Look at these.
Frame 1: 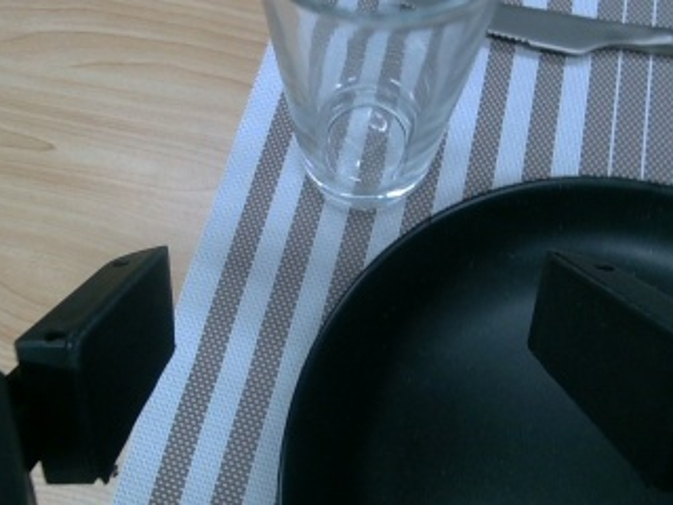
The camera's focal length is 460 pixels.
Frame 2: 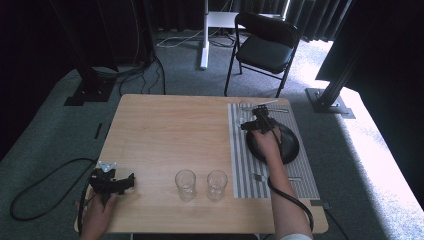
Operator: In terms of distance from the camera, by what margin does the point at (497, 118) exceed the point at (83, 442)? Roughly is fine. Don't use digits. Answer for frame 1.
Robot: six inches
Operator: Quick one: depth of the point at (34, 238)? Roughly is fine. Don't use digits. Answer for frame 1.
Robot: eight inches
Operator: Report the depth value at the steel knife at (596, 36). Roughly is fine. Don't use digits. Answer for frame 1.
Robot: eight inches
